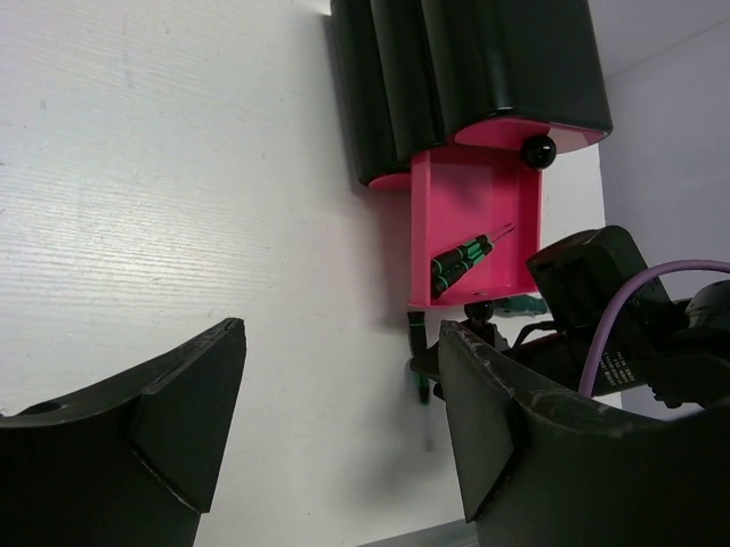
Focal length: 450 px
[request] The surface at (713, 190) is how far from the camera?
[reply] 0.680 metres
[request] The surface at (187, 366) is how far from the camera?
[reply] 0.100 metres
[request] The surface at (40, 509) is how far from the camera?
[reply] 0.059 metres
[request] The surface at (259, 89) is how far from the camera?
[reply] 0.411 metres
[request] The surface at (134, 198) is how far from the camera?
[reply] 0.339 metres
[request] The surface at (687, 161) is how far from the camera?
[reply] 0.712 metres
